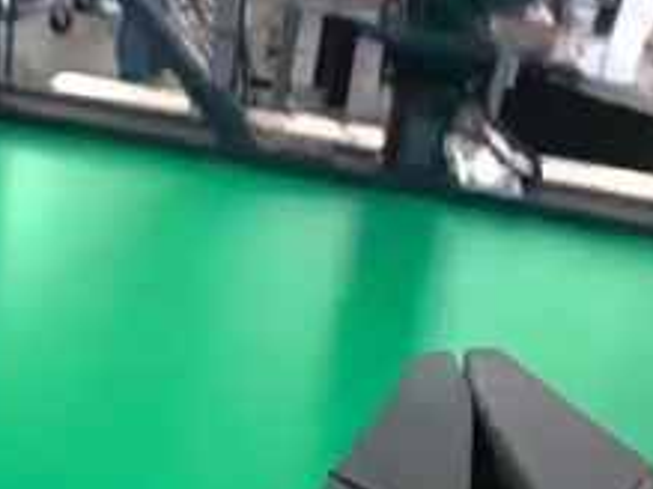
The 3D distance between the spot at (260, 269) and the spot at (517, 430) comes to 50.5 centimeters.
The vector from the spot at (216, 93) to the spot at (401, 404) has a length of 67.8 centimeters.
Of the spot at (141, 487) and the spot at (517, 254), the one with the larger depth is the spot at (517, 254).
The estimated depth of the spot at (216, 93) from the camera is 74.8 centimeters.
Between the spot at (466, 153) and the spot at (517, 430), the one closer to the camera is the spot at (517, 430).
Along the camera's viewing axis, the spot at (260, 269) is 58.4 centimeters out.
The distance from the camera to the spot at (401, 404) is 8.9 centimeters.
